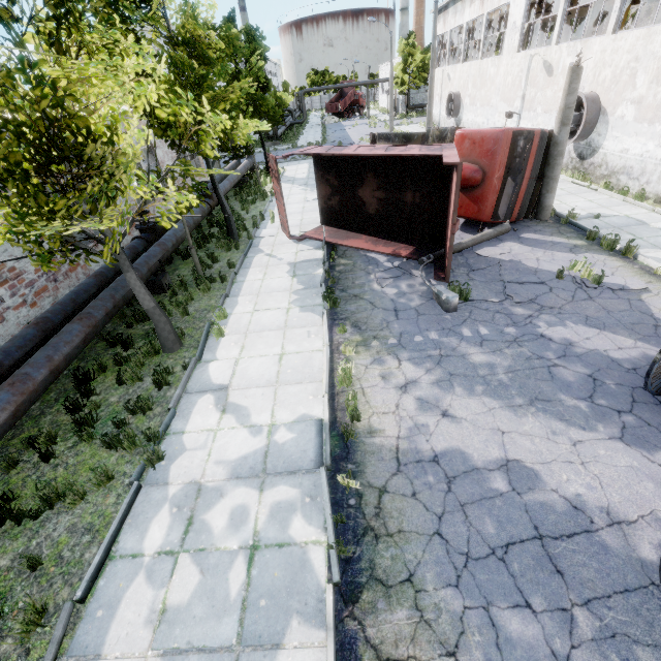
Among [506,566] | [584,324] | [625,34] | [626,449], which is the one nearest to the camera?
[506,566]

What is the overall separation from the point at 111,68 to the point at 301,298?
606 centimetres

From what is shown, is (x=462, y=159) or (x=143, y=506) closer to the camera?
(x=143, y=506)

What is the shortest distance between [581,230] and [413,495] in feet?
37.6

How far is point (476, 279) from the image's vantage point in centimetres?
943

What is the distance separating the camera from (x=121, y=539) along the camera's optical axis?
184 inches

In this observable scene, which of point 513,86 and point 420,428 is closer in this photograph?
point 420,428

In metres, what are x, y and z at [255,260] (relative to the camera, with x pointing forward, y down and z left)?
(12.24, -2.58, 2.77)

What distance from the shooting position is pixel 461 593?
3.79 m

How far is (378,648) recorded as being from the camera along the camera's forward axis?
11.5 feet

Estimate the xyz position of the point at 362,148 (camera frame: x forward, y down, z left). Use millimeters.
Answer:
(11000, -6067, -1048)

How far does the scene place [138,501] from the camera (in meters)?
5.11

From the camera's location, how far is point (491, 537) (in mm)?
4203

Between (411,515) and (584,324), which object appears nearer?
(411,515)

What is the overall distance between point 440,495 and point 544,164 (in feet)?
40.1

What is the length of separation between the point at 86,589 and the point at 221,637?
75.1 inches

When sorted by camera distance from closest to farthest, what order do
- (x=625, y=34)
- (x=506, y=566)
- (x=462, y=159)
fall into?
(x=506, y=566) < (x=462, y=159) < (x=625, y=34)

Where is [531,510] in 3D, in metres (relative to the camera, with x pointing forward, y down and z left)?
(4.41, 2.40, -2.68)

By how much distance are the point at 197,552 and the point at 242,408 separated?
8.09ft

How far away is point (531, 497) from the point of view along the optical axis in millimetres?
4543

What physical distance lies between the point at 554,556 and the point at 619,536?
0.88 metres

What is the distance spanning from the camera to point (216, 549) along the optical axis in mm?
4430

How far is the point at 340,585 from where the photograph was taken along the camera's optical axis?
3.95 metres
